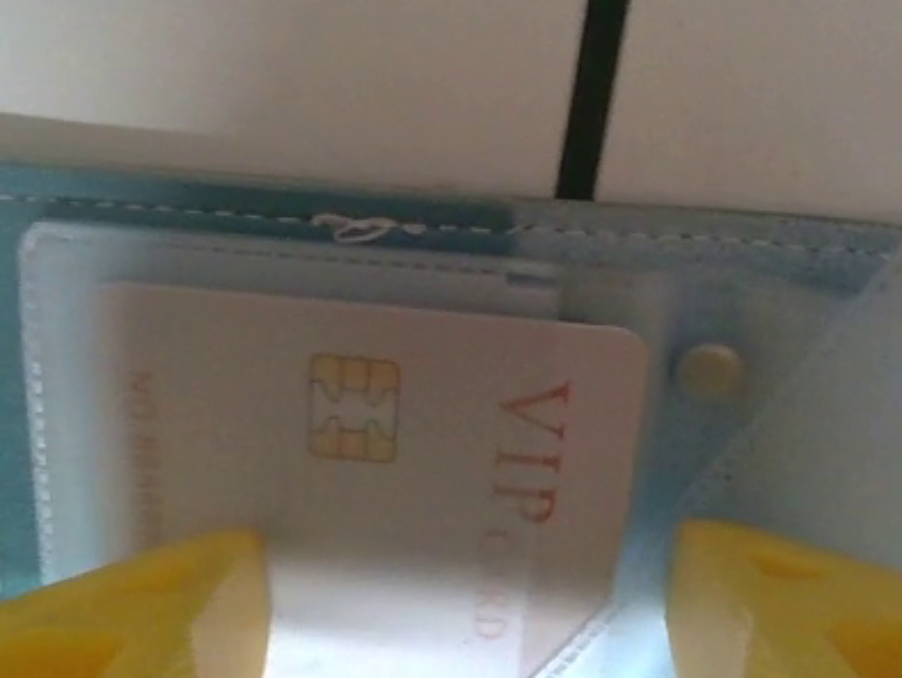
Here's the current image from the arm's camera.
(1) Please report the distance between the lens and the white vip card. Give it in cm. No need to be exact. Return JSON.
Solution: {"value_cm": 9}
